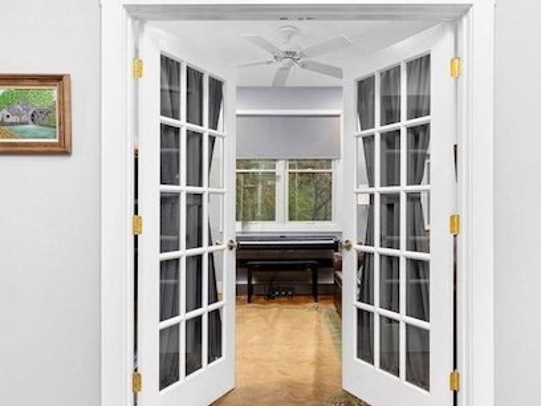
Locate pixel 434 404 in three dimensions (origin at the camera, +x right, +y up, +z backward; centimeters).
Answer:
(73, -89, -226)

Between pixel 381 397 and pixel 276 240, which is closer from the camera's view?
pixel 381 397

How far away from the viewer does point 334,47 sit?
4.53 m

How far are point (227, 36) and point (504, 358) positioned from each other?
3537 millimetres

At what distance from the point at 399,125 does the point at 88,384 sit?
5.99ft

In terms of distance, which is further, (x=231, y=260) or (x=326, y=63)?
(x=326, y=63)

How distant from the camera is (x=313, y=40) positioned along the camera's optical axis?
15.8ft

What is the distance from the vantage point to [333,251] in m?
6.26

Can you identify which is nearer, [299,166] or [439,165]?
[439,165]

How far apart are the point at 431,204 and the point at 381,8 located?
2.82 feet

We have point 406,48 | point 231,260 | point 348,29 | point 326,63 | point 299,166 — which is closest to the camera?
point 406,48

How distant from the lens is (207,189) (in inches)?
111

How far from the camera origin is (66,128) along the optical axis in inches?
84.1

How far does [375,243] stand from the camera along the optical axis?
8.98ft

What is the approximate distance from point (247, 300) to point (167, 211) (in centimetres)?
389

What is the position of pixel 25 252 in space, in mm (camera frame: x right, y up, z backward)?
(-985, -203, -2148)

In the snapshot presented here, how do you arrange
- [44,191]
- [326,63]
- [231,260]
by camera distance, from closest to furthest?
1. [44,191]
2. [231,260]
3. [326,63]

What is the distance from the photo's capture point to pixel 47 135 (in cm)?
215

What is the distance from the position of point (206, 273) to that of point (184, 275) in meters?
0.20

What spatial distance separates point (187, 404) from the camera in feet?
8.34

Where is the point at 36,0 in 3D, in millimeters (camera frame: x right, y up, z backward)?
(-927, 799, -2173)

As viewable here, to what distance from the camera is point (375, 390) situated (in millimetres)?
2637

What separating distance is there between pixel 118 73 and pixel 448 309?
169 cm
